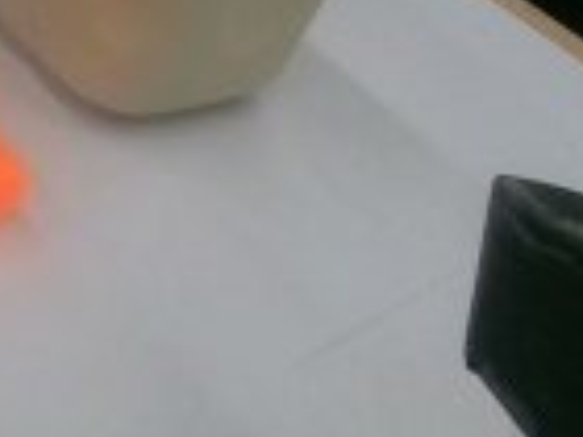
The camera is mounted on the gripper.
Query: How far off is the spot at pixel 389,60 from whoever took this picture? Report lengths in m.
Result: Around 0.351 m.
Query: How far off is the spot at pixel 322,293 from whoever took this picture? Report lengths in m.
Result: Around 0.227 m.
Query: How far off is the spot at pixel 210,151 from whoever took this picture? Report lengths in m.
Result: Around 0.251 m.
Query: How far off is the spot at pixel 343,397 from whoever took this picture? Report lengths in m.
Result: Around 0.203 m.
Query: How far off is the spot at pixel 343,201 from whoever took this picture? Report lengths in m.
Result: Around 0.263 m.
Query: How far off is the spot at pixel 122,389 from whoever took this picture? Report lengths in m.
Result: Around 0.174 m.
